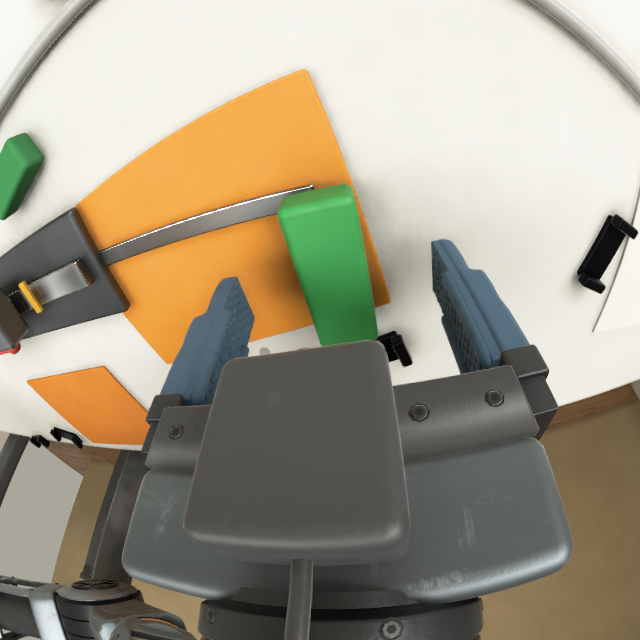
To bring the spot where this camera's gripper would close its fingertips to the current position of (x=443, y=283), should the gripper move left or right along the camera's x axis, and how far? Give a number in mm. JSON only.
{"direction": "right", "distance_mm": 41}

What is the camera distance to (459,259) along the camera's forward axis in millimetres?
124

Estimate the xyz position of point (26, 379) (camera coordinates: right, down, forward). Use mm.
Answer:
(-373, 76, 285)

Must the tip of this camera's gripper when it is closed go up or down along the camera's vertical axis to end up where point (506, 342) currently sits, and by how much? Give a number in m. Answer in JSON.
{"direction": "down", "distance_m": 0.026}

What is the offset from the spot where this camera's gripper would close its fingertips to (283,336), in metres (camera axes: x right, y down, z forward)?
(-0.033, 0.030, 0.062)

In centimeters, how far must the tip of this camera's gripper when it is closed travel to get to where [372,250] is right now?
3.1

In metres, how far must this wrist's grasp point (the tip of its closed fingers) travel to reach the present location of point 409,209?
0.055

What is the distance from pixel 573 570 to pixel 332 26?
7.583 ft

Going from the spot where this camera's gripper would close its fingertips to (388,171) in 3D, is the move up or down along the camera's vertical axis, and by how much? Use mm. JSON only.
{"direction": "up", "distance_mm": 54}

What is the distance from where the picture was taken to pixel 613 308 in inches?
7.45

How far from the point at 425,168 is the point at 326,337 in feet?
0.349

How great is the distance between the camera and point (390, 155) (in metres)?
0.140

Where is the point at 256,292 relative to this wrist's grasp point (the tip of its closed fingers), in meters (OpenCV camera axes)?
(-0.046, 0.003, 0.034)

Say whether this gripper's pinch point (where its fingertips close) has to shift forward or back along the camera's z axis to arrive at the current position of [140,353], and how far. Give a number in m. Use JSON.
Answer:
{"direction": "forward", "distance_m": 0.080}

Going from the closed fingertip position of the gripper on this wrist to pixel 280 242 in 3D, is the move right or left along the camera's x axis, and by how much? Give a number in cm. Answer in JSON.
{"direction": "left", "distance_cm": 2.9}

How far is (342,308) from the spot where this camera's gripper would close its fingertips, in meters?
0.018

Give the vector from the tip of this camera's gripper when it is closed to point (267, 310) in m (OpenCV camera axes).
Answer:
(-0.041, 0.013, 0.043)

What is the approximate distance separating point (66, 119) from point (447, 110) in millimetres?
205

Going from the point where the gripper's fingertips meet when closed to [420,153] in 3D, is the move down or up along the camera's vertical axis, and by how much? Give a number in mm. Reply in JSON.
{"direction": "up", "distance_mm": 62}

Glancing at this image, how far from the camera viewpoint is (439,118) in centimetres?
12.6
